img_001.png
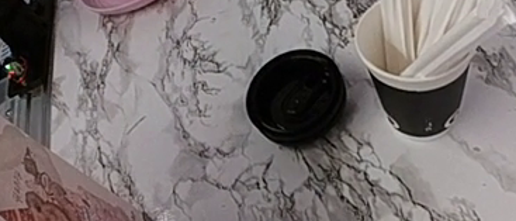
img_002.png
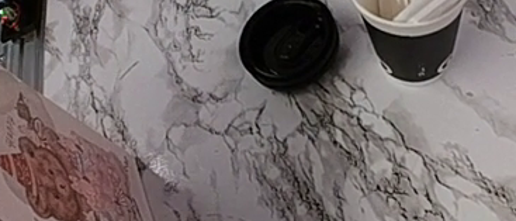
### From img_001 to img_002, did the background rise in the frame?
Yes.

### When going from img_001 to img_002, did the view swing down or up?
Down.

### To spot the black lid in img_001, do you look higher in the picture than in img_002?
No.

